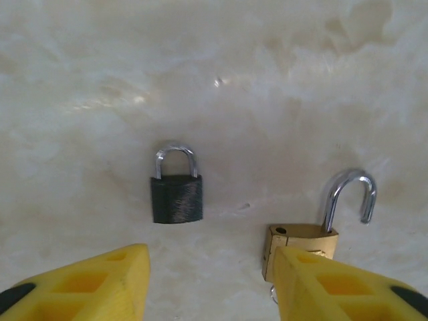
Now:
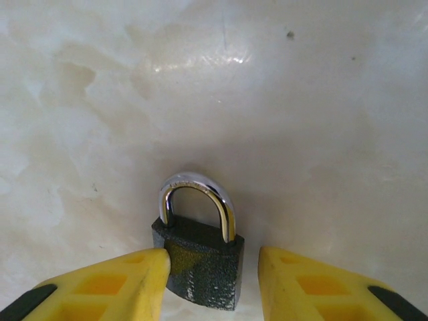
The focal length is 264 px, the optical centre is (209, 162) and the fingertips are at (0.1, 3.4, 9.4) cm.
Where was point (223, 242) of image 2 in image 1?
[194, 177]
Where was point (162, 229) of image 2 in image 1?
[158, 180]
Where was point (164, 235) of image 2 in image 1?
[160, 182]
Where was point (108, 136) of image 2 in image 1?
[123, 127]
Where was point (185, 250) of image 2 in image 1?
[174, 186]
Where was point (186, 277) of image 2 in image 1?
[175, 205]
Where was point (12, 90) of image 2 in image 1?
[62, 102]
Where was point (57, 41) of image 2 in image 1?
[101, 75]
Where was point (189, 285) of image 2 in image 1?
[177, 210]
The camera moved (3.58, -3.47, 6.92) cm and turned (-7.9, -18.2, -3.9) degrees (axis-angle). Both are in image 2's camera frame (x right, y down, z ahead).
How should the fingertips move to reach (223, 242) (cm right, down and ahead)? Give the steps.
Match in image 1: (194, 177)
Lens distortion: small
Corrected for the turn = (194, 177) rotated by (7.9, 18.2, 3.9) degrees = (280, 142)
Parallax in y = 142 - 242 = -100 px
Pixels from centre = 142 - 162 = -20 px
Depth = (focal length × move down - pixels from centre × move ahead) / parallax = (264 × (-3.47) - (-20) × 6.92) / (-100) = (-916.08 - (-138.4)) / (-100) = -777.68 / (-100) = 7.8 cm
Right of the camera = (x - centre x) × depth / focal length = (223 - 209) × 7.8 / 264 = 0.4 cm
Down from the camera = (y - centre y) × depth / focal length = (242 - 162) × 7.8 / 264 = 2.4 cm
Offset = (right, down, depth) - fingertips = (0.4, 2.4, 7.8) - (0.1, 3.4, 9.4) = (0.3, -1.0, -1.6) cm
Would closing now pinch that exact spot? maybe
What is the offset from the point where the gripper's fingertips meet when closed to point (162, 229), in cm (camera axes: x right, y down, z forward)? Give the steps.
Match in image 1: (158, 180)
Lens distortion: small
Corrected for the turn = (158, 180) rotated by (7.9, 18.2, 3.9) degrees = (243, 143)
Parallax in y = 143 - 229 = -86 px
Pixels from centre = 143 - 162 = -19 px
Depth = (focal length × move down - pixels from centre × move ahead) / parallax = (264 × (-3.47) - (-19) × 6.92) / (-86) = (-916.08 - (-131.48)) / (-86) = -784.6 / (-86) = 9.1 cm
Right of the camera = (x - centre x) × depth / focal length = (162 - 209) × 9.1 / 264 = -1.6 cm
Down from the camera = (y - centre y) × depth / focal length = (229 - 162) × 9.1 / 264 = 2.3 cm
Offset = (right, down, depth) - fingertips = (-1.6, 2.3, 9.1) - (0.1, 3.4, 9.4) = (-1.7, -1.1, -0.3) cm
Would closing now pinch that exact spot? maybe
